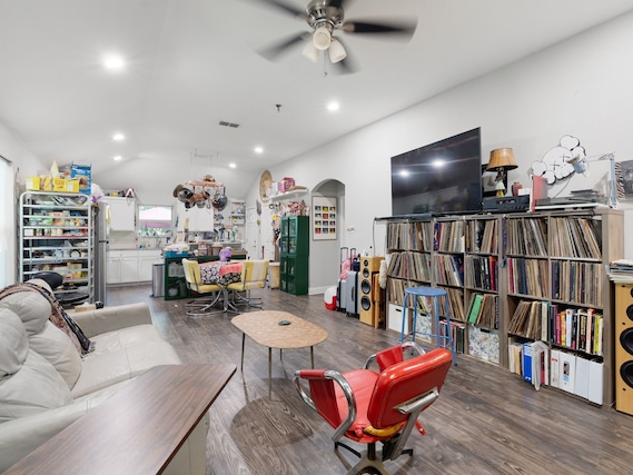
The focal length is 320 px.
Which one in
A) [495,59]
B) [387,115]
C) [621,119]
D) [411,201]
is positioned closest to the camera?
[621,119]

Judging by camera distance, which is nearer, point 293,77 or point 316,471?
point 316,471

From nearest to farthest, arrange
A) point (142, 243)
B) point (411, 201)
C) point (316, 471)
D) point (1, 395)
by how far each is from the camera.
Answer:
point (1, 395)
point (316, 471)
point (411, 201)
point (142, 243)

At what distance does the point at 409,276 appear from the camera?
12.8 ft

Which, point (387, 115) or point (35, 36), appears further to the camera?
point (387, 115)

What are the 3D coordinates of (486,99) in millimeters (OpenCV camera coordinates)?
(1853, -1497, 3422)

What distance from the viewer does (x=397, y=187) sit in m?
4.16

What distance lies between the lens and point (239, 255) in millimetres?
6630

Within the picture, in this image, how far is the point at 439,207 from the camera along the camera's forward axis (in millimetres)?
3550

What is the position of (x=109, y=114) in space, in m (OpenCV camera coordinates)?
(-2.73, -1.64, 4.43)

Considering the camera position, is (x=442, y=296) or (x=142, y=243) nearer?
(x=442, y=296)

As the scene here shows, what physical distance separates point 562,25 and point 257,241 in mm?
7889

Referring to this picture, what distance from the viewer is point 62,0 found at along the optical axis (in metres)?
2.20

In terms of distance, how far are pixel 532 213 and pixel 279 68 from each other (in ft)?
9.34

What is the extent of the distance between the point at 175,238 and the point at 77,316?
6.74 meters

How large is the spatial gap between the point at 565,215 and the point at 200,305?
5.30 metres

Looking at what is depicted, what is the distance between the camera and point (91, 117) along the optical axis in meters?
4.39

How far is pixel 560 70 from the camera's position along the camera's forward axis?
2.81 m

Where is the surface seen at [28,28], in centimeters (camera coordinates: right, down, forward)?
(-203, -148, 239)

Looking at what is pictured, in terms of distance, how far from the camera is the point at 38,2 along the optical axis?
7.12 ft

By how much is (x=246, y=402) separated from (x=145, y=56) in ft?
10.6

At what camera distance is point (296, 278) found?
6.51 metres

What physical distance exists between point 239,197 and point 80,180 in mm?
5343
